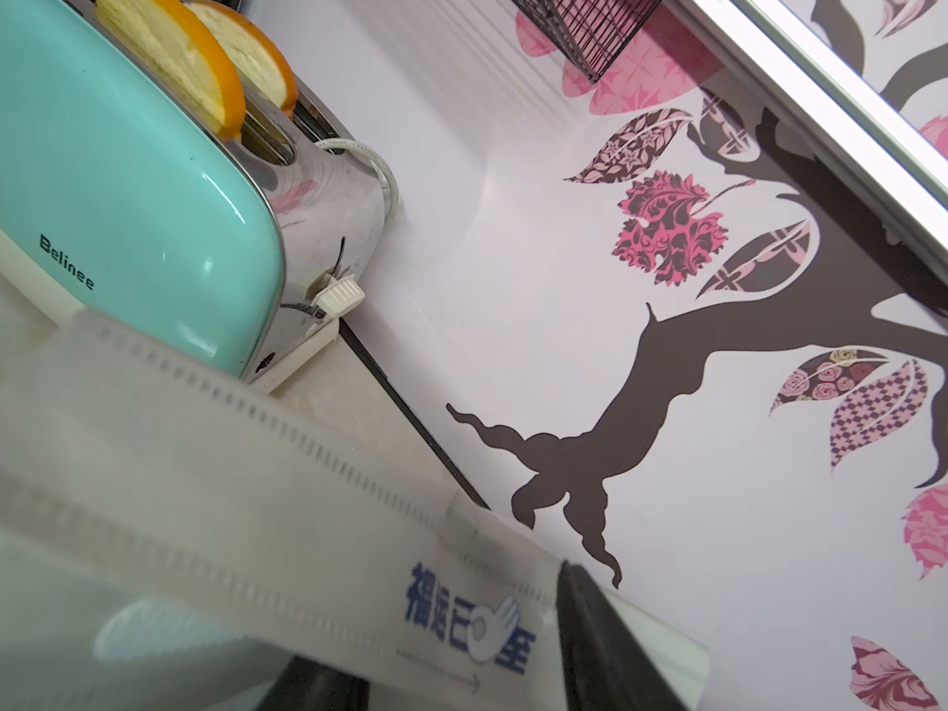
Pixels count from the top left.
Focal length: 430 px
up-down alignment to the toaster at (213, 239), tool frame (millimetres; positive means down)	-28
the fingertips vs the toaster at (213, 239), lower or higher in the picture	lower
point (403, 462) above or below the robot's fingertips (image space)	above
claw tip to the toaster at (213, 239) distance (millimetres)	239
